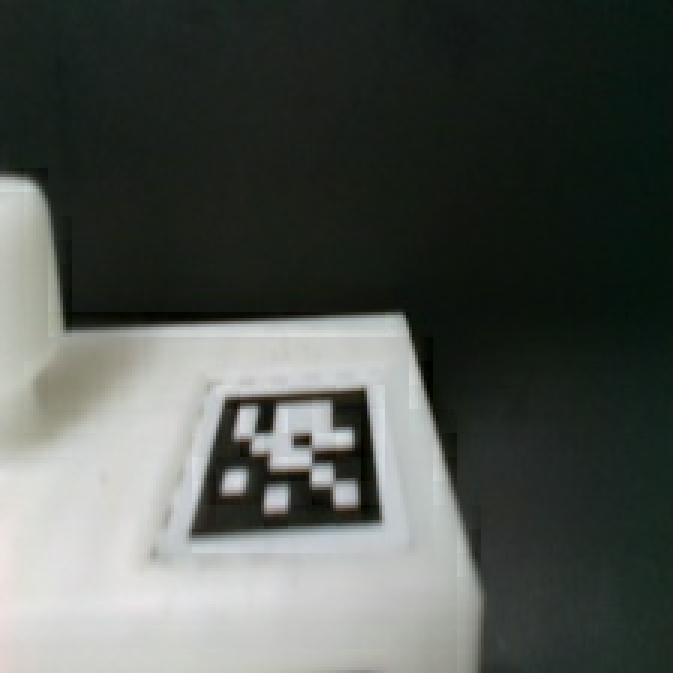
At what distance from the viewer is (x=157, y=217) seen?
0.08 meters

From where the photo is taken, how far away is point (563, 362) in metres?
0.09

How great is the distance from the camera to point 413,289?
0.09m

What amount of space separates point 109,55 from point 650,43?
0.09 meters

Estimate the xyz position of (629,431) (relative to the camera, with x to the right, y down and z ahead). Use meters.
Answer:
(0.055, 0.011, 0.092)

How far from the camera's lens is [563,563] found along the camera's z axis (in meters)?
0.10

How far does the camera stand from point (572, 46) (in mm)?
80

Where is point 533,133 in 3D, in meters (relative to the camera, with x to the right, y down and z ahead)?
(0.033, -0.019, 0.083)

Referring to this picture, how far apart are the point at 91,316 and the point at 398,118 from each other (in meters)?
0.06

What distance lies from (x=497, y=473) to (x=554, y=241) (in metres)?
0.03

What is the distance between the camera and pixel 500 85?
8.1 centimetres

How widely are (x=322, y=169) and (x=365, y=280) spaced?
0.01 metres

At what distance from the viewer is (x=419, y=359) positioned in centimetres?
8.9

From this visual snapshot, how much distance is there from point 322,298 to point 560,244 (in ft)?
0.14

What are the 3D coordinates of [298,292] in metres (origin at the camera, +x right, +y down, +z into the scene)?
(-0.008, -0.004, 0.086)

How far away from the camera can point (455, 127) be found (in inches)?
3.24

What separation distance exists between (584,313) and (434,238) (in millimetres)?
29

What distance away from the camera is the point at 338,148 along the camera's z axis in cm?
8.2
